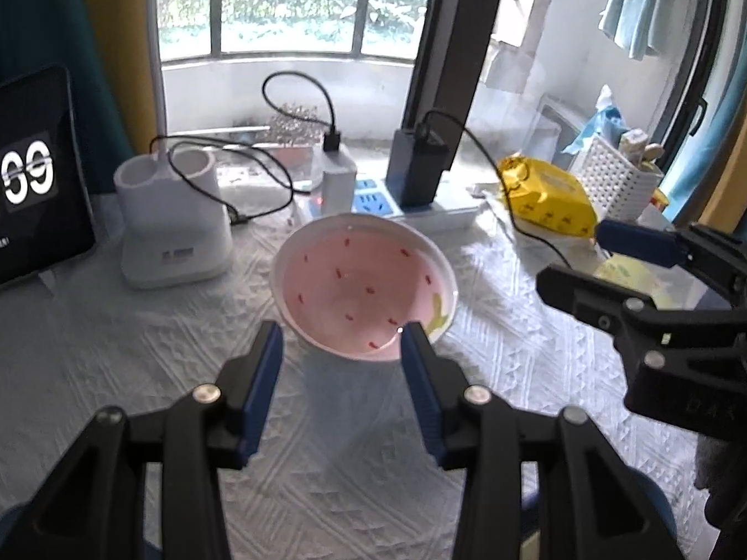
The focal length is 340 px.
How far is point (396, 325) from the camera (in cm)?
24.8
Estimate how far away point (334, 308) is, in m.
0.252
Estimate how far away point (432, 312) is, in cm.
22.0
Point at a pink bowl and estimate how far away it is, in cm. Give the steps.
Position in the image: (366, 285)
Opposite edges: (343, 358), (385, 218)
Apparent size = √((385 − 343)² + (358 − 218)²) = 146 px
Actual size ≈ 10.6 cm
Distance = focal length × actual size ÷ apparent size = 340 × 10.6 ÷ 146 = 24.7 cm
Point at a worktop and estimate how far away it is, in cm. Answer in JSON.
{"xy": [92, 371], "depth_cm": 18.4}
